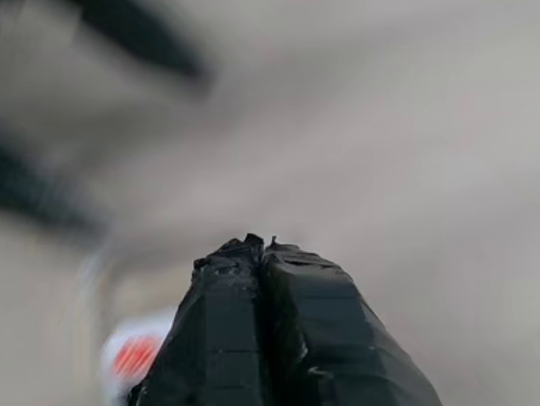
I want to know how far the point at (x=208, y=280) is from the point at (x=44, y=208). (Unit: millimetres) 83 mm.
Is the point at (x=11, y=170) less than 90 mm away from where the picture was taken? No.
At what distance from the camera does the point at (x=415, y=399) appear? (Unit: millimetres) 62 mm.
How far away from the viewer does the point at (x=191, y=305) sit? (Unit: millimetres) 74 mm.
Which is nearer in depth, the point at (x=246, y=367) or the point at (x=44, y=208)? The point at (x=246, y=367).
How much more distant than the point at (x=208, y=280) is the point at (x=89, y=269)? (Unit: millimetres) 77 mm.
